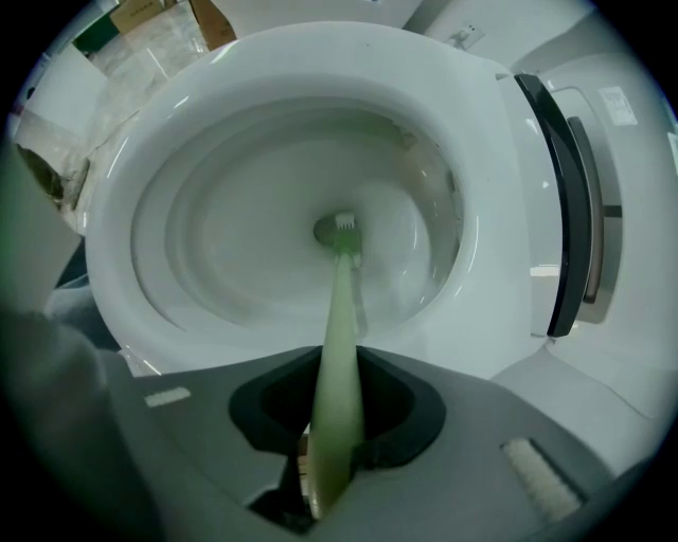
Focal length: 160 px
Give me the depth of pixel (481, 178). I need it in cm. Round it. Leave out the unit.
10
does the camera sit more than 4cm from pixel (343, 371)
Yep
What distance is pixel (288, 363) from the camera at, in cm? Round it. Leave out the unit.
7
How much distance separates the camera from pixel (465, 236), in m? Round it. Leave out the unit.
0.12
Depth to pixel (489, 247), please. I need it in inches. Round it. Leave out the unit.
4
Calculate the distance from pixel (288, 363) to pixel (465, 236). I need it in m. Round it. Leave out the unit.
0.16
